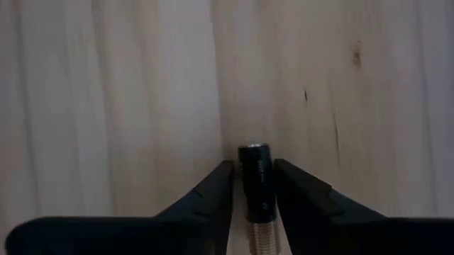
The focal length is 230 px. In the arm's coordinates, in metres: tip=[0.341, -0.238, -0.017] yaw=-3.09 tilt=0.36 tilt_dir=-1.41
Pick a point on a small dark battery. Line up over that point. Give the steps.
Small dark battery: pixel (256, 176)
Going straight down, the gripper lands at: (251, 167)
Gap right in the picture ~ 0.001 m
Gap up in the picture ~ -0.001 m
Picture right, in the arm's axes = (cos(yaw), sin(yaw)) = (cos(-3.09), sin(-3.09)) = (-0.999, -0.052)
Picture up, in the arm's axes = (-sin(yaw), cos(yaw)) = (0.052, -0.999)
Move = gap right * picture right + gap up * picture up = 0.001 * (-0.999, -0.052) + (-0.001) * (0.052, -0.999) = (-0.001, 0.001) m
New position = tip + move = (0.341, -0.238) + (-0.001, 0.001) = (0.340, -0.237) m
Distance to move = sqrt((-0.001)**2 + 0.001**2) = 0.001 m
Already lined up (within 0.02 m)? 0.001 < 0.02, so yes
